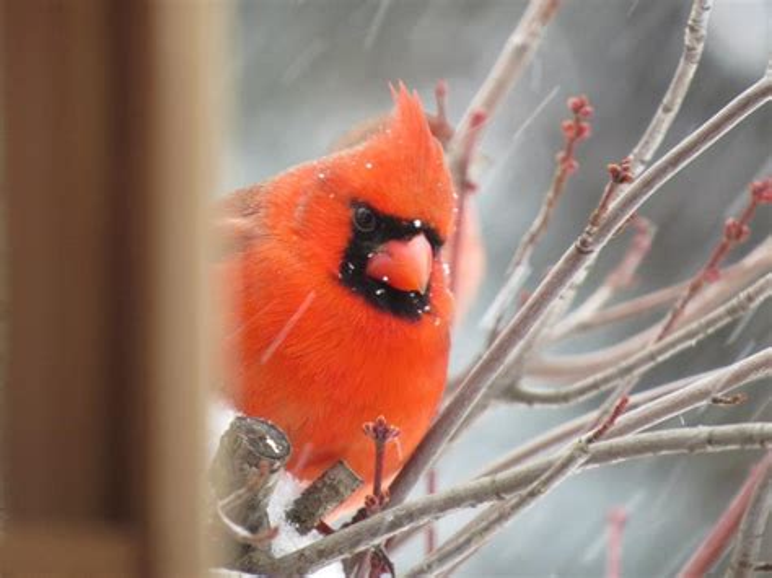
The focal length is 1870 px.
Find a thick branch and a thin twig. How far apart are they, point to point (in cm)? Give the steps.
Thick branch: pixel (323, 497), depth ~ 48.1 cm
Thin twig: pixel (574, 430), depth ~ 51.2 cm
Offset across the image ~ 6.9 cm
Depth offset = 51.2 - 48.1 = 3.1 cm
Total distance = sqrt(offset across the image**2 + depth offset**2) = sqrt(6.9**2 + 3.1**2) = 7.6 cm
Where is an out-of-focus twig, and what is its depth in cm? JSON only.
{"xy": [546, 210], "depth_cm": 52.0}
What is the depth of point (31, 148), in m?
0.387
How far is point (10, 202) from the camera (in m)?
0.388
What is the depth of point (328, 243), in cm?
50.0
